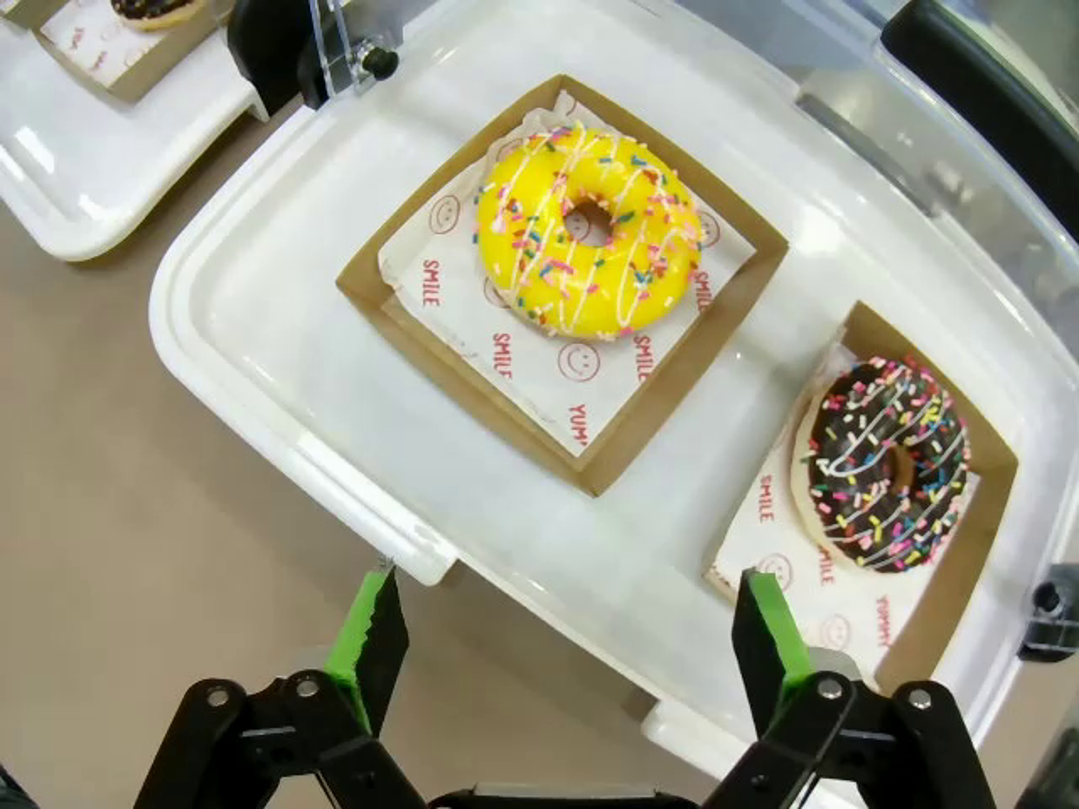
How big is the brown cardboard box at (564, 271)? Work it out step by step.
True size ≈ 13.6 cm
Edges: (439, 168), (697, 380)
Size in pixels = √((697 − 439)² + (380 − 168)²) = 334 px
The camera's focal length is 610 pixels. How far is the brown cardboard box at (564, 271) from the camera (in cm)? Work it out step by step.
Distance = focal length × true size / size in pixels = 610 × 13.6 / 334 = 24.8 cm
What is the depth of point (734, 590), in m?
0.242
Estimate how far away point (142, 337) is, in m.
0.243
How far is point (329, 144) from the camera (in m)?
0.247
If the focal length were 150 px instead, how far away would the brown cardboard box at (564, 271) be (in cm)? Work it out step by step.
Distance = focal length × true size / size in pixels = 150 × 13.6 / 334 = 6.1 cm
